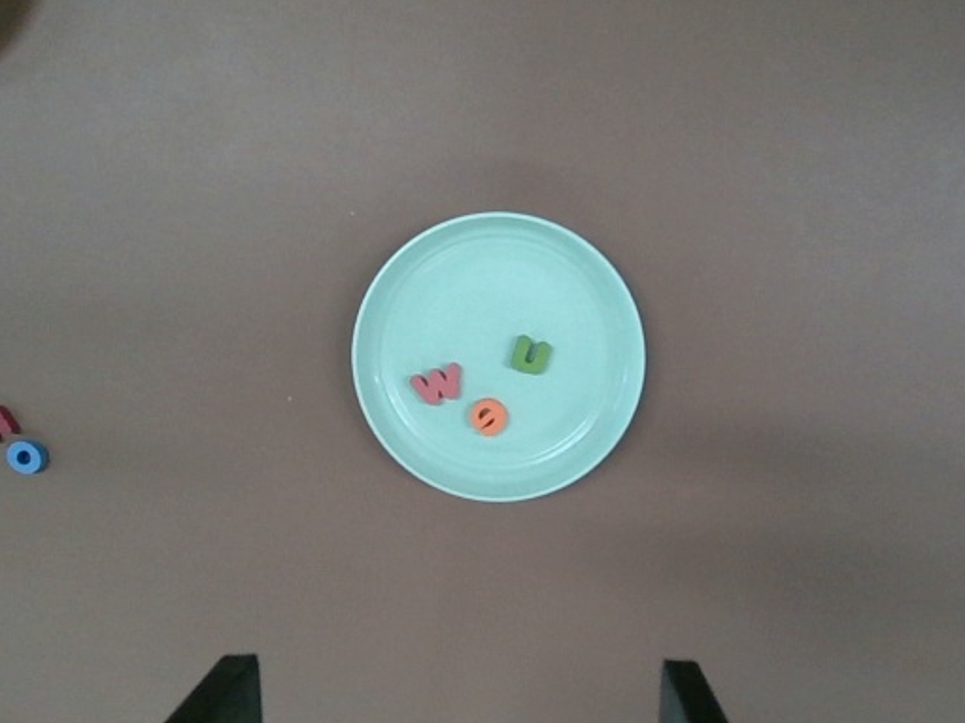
Do you know how far the fingertips are from the blue plate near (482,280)? Report lengths in cm.
37.1 cm.

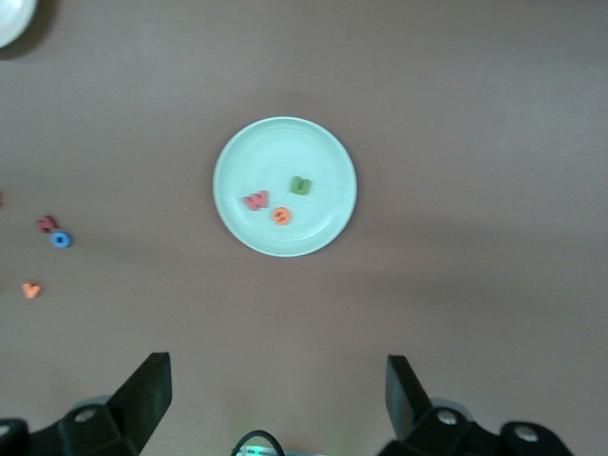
Do you know how far the fingertips are from the blue plate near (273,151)? Report lengths in cm.
39.9 cm.

